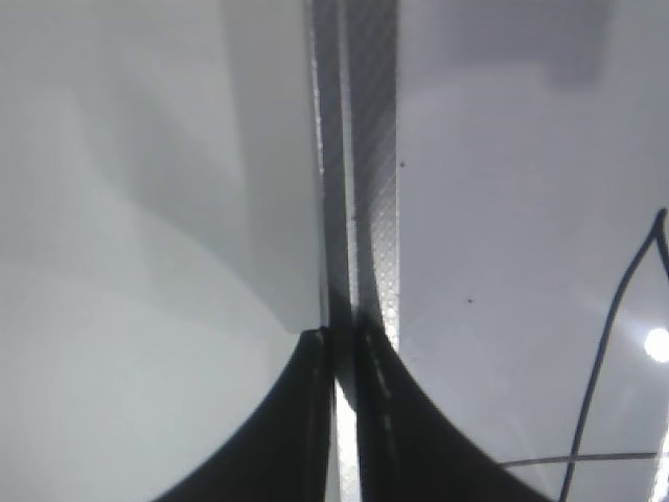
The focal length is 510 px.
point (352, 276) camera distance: 12.6 cm
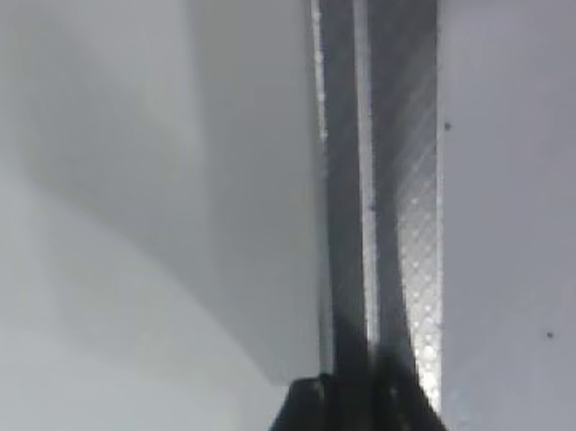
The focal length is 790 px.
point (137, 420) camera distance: 15.0 cm
